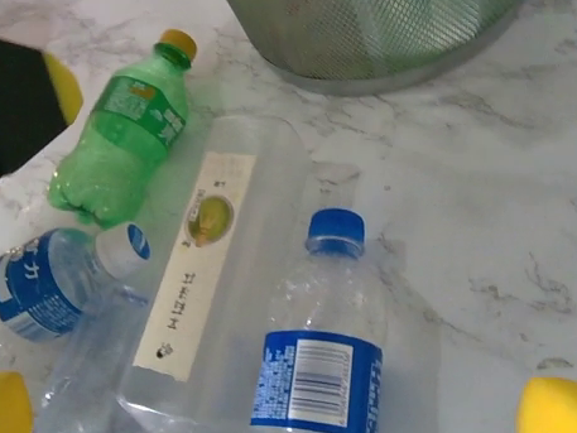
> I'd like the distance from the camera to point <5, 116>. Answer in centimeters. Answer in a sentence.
In this image, the depth of point <5, 116> is roughly 20.4 centimeters.
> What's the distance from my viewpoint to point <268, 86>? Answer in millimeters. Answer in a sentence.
Point <268, 86> has a depth from the camera of 375 millimeters.
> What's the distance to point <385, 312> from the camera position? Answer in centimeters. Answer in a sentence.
Measured from the camera, point <385, 312> is 27.1 centimeters away.
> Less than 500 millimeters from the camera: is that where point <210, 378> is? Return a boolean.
True
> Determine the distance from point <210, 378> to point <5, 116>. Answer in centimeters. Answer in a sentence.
The direct distance between point <210, 378> and point <5, 116> works out to 14.7 centimeters.
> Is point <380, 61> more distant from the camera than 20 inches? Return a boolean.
False
